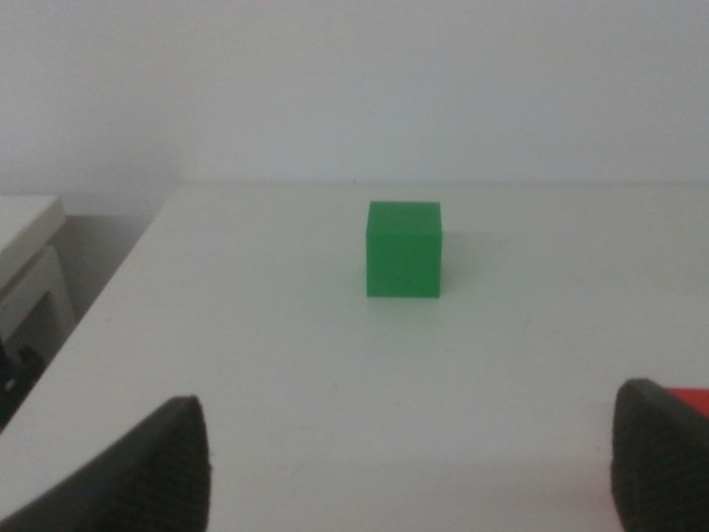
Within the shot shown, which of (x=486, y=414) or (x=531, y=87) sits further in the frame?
(x=531, y=87)

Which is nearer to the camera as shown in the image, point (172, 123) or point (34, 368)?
point (34, 368)

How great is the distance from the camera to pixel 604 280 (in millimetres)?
491

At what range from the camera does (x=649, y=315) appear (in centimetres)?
44.7

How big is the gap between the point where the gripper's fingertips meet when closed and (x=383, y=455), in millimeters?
238

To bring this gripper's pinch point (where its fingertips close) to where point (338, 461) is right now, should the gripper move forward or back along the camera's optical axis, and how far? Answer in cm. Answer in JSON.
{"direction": "forward", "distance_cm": 22.7}

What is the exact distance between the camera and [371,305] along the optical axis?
18.62 inches

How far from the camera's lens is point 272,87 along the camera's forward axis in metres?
0.61

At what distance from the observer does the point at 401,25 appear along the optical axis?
1.875ft

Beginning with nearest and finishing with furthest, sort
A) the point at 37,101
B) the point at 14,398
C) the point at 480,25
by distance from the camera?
the point at 14,398
the point at 480,25
the point at 37,101

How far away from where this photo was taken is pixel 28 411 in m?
0.39

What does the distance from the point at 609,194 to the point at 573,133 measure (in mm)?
71

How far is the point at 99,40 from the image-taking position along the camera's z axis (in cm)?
59.7

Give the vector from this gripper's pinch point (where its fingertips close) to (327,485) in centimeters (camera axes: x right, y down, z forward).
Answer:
(-2.4, 7.7, 21.4)

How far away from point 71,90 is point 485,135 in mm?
377

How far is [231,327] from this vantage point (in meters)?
0.46

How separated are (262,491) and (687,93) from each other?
1.645 ft

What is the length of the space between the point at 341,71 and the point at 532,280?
253mm

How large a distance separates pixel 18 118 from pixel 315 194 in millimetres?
279

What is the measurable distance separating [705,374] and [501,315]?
0.427 ft

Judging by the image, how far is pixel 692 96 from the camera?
0.58m

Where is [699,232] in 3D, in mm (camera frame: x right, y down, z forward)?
(294, -28, 558)

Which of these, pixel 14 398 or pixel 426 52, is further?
pixel 426 52

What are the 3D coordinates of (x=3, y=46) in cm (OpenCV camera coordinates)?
(-30.5, -19.2, 60.5)

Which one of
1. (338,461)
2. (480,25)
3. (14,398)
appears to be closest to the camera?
(338,461)

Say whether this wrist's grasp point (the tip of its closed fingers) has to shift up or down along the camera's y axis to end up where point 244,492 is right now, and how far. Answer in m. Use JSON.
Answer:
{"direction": "down", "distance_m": 0.079}

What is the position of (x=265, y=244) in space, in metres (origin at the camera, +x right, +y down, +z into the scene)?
(-0.074, -0.018, 0.560)
